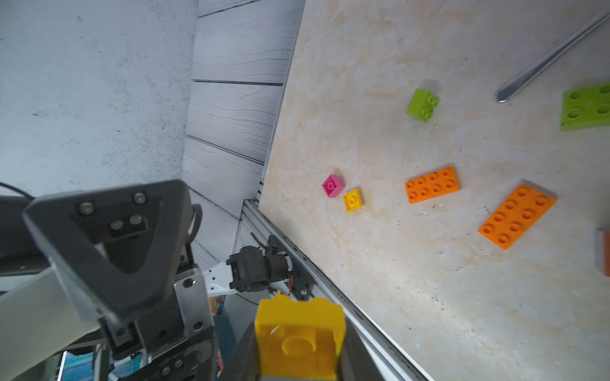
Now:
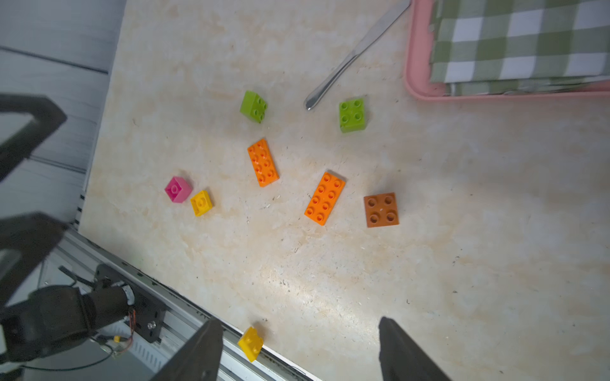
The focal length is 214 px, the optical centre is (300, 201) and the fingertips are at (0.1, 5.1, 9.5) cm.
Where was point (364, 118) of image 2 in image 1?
out of view
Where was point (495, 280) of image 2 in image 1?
out of view
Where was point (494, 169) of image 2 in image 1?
out of view
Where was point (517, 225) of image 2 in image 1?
out of view
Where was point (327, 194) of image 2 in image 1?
[520, 212]
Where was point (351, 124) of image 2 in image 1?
[586, 121]
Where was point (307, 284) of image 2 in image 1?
[469, 309]
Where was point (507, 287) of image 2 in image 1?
out of view
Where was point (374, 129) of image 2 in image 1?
out of view
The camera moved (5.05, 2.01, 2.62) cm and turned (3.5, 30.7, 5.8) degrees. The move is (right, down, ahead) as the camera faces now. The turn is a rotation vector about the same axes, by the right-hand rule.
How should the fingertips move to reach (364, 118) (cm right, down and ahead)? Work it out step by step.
Match in image 1: out of view, so can't triangulate
Depth ≈ 26.9 cm
Right of the camera ≈ 8.1 cm
Down from the camera ≈ -9.7 cm
Offset = (right, down, depth) - fingertips = (8.1, -9.7, 26.9) - (0.1, 5.1, 9.5) = (8.0, -14.8, 17.4) cm
Would the fingertips close on that exact spot? no
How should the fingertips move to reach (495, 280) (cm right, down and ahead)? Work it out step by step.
Match in image 1: out of view, so can't triangulate
Depth ≈ 23.1 cm
Right of the camera ≈ 21.1 cm
Down from the camera ≈ 8.0 cm
Offset = (right, down, depth) - fingertips = (21.1, 8.0, 23.1) - (0.1, 5.1, 9.5) = (21.0, 2.9, 13.6) cm
Would the fingertips close on that exact spot? no
